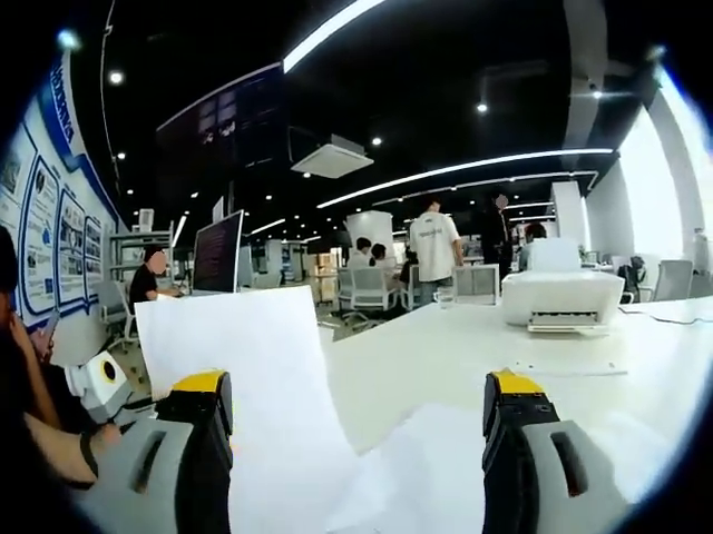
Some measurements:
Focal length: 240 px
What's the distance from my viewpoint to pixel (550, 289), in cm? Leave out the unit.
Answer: 50.8
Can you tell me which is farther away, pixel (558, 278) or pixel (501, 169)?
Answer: pixel (501, 169)
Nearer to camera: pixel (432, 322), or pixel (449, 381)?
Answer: pixel (449, 381)
